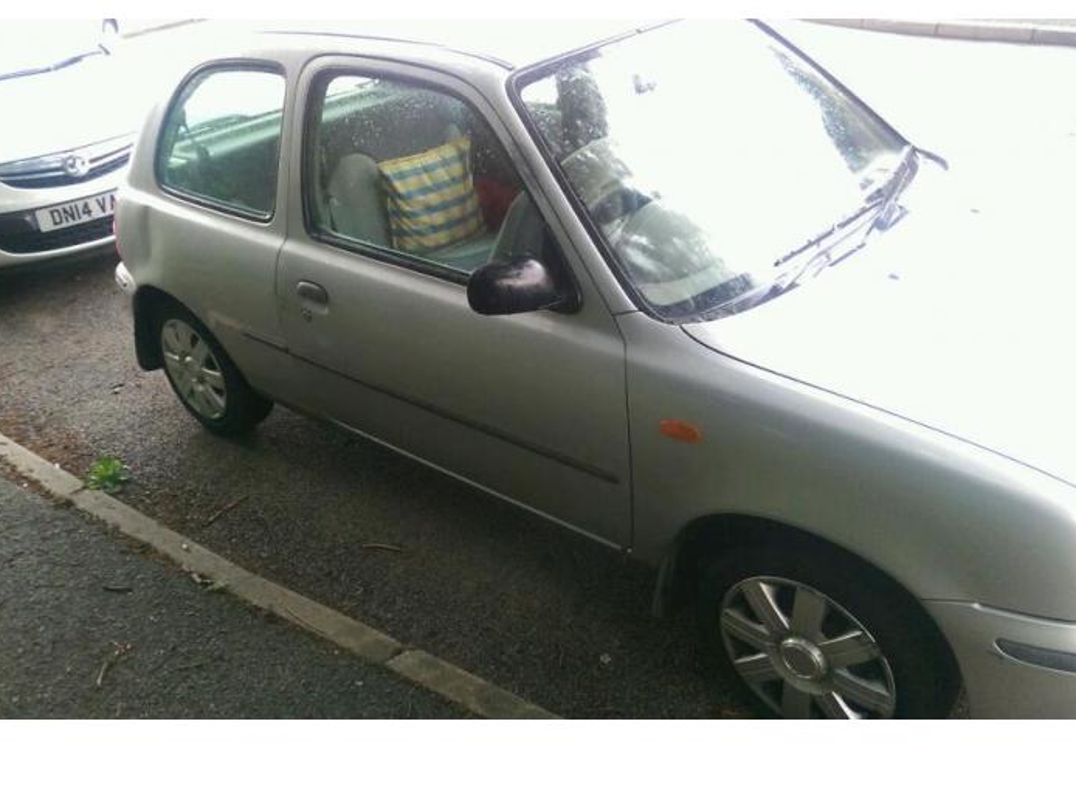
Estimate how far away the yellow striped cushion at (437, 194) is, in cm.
257.2
